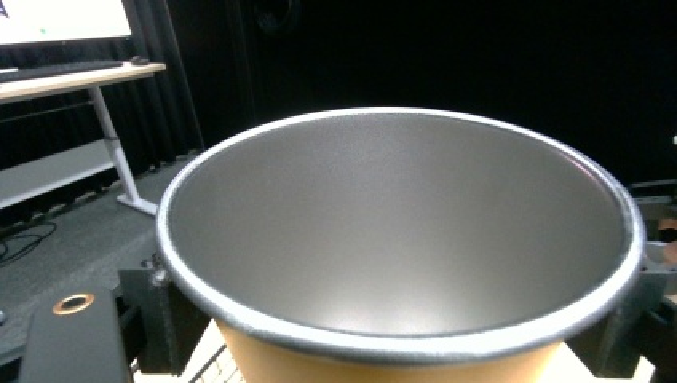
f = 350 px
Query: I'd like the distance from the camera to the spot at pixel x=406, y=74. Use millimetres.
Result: Depth: 1221 mm.
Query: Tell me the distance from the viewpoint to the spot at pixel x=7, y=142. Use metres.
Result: Around 1.553 m.
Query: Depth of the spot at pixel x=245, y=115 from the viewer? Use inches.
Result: It's 61.9 in away.
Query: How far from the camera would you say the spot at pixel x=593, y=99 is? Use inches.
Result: Its depth is about 38.3 in.
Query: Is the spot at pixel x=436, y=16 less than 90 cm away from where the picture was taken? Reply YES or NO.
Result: NO
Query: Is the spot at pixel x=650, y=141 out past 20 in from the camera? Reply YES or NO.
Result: YES
